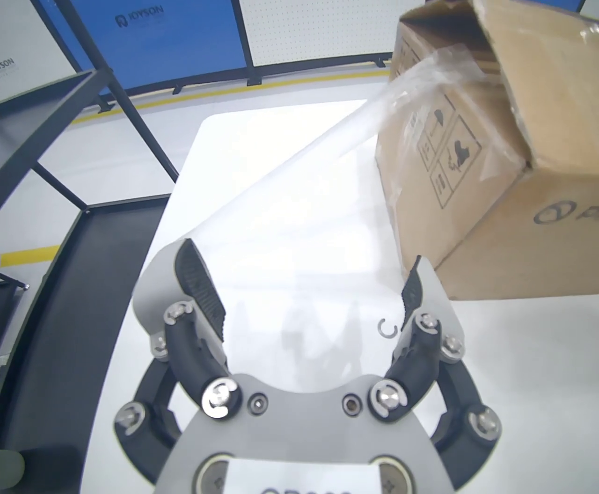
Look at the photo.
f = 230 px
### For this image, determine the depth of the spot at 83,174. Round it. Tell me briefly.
Roughly 5ft.

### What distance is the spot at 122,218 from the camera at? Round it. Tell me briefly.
Approximately 2ft.

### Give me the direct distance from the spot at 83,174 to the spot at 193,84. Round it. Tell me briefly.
roughly 4ft

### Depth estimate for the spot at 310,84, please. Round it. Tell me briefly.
That's 6ft.

